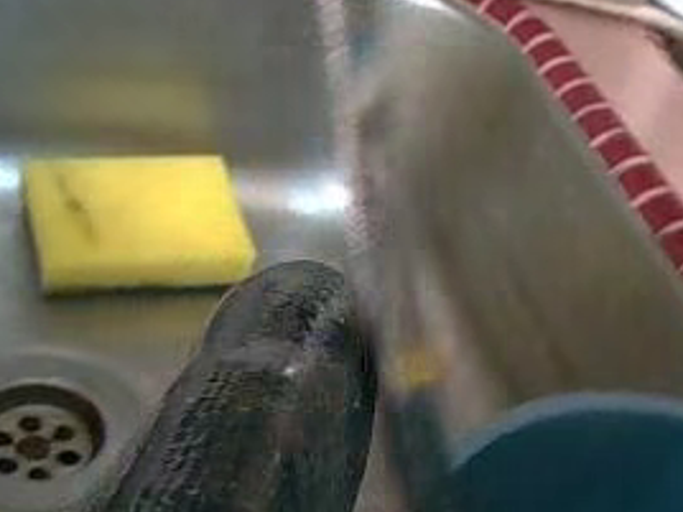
Estimate, in the real 3D scene, the distance from pixel (251, 197) to pixel (536, 248). Tell me briefly.
=> About 16.7 cm, straight-line.
Please estimate how far pixel (539, 248) lies from pixel (681, 64). Tell me briefly.
=> Around 18.6 cm, point to point.
I'd like the distance from the camera to pixel (536, 248). Tell me briefly.
=> Its depth is about 44.9 cm.
What is the depth value of pixel (200, 294)? Tell me briefly.
=> Maybe 50.7 cm.
